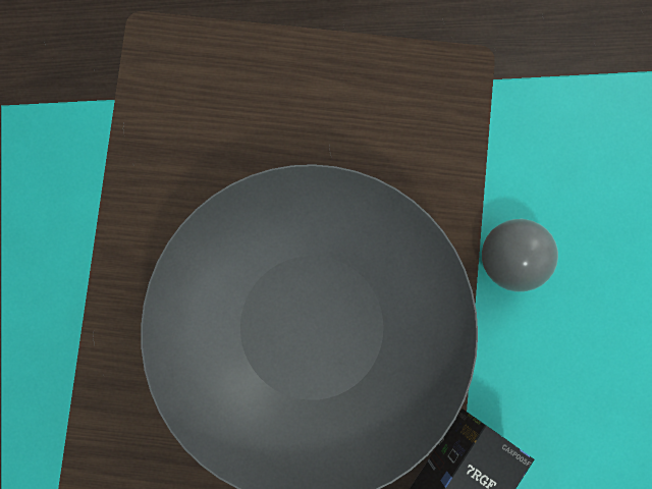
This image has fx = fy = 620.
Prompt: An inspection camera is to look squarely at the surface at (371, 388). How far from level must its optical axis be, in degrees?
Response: 61°

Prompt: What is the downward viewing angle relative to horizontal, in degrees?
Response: 84°

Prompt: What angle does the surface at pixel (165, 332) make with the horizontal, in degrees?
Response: 61°

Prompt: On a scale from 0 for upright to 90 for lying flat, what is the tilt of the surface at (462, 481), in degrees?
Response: 90°

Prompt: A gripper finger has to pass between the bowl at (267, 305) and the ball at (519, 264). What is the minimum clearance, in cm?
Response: 3 cm

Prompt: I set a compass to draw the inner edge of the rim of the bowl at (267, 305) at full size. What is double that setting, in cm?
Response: 23 cm

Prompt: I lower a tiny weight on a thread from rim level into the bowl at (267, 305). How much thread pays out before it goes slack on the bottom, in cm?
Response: 7 cm

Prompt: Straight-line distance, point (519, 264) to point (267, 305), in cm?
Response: 20 cm

